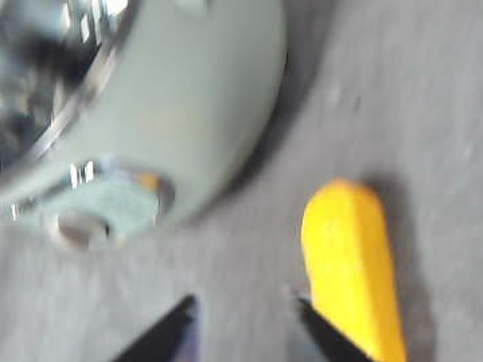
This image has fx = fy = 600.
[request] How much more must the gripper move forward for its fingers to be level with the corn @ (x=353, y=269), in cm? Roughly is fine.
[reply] 15 centimeters
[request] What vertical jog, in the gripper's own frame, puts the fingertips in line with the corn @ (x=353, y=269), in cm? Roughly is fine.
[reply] down by 7 centimeters
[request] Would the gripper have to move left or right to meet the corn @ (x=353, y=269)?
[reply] right
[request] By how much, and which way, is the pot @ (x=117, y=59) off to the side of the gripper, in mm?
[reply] left by 66 millimeters
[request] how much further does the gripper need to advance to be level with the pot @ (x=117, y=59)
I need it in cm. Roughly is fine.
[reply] 19 centimeters
